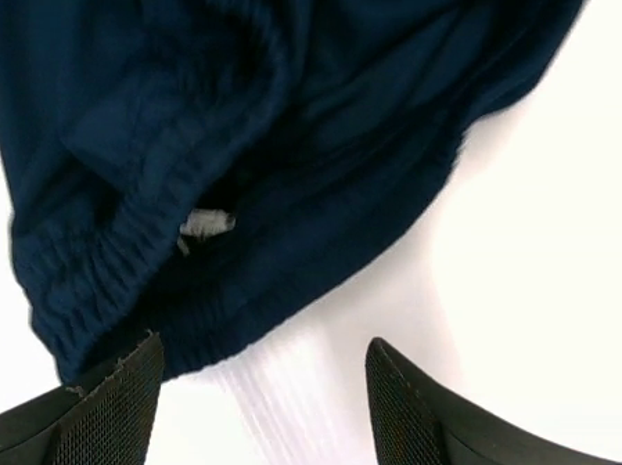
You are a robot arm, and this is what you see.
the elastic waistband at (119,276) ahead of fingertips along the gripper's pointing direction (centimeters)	3.8
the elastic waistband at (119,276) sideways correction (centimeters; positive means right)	-4.8
